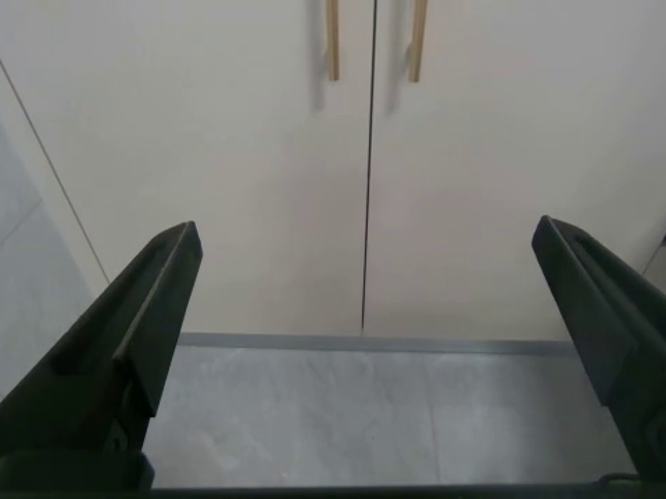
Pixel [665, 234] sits 60 centimeters from the camera.
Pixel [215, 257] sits 66 centimeters from the camera.
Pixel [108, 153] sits 55 centimeters from the camera.
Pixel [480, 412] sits 77 centimeters from the camera.
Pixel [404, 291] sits 70 centimeters from the camera.
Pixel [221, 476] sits 71 centimeters from the camera.
